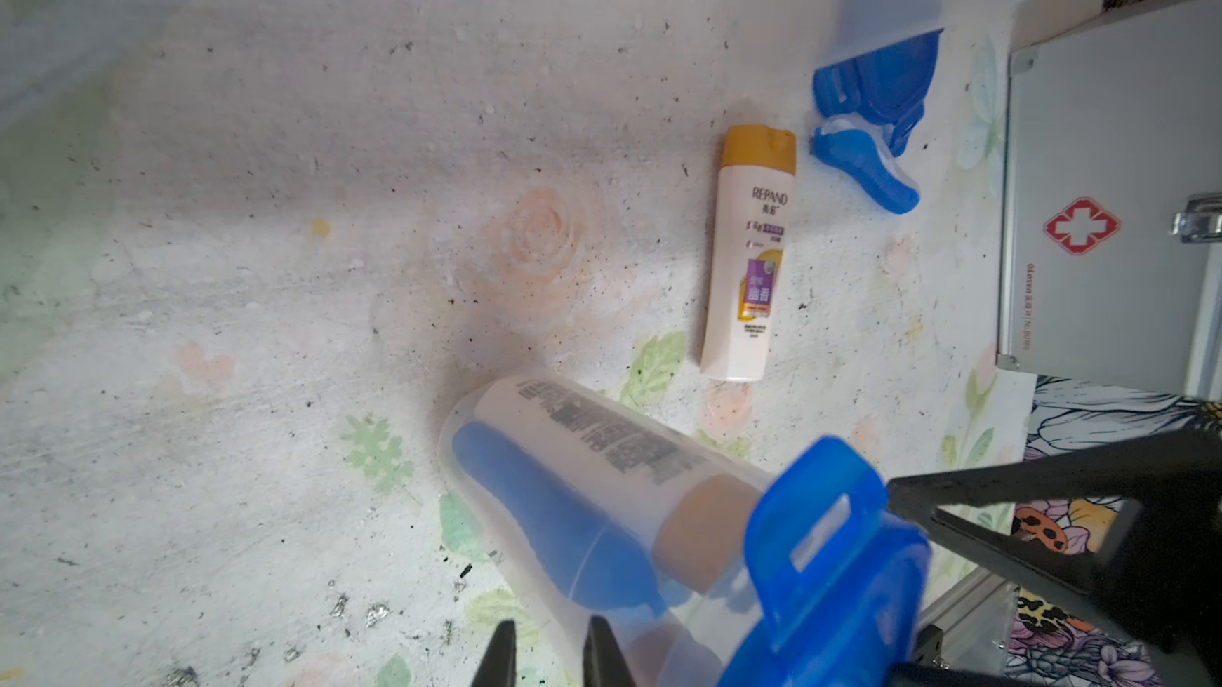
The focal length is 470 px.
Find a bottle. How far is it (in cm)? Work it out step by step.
Pixel: (756, 179)
Opposite edges: (713, 249), (782, 256)
Apparent size = √((782 - 713)² + (256 - 249)²) = 69 px
Actual size ≈ 3.6 cm
Distance = focal length · actual size / apparent size = 470 · 3.6 / 69 = 24.5 cm
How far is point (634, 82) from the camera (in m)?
0.216
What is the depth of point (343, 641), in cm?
20.1
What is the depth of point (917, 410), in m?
0.394
